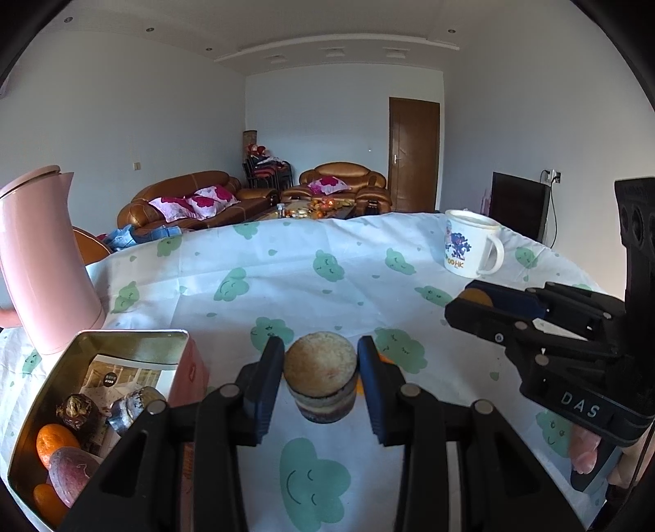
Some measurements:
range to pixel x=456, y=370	0.198 meters
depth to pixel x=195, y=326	0.257 meters
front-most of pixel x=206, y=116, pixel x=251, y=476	Pixel x=251, y=476
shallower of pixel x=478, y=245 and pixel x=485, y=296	Pixel x=485, y=296
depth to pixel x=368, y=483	0.117 meters
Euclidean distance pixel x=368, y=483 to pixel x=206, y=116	4.188 meters
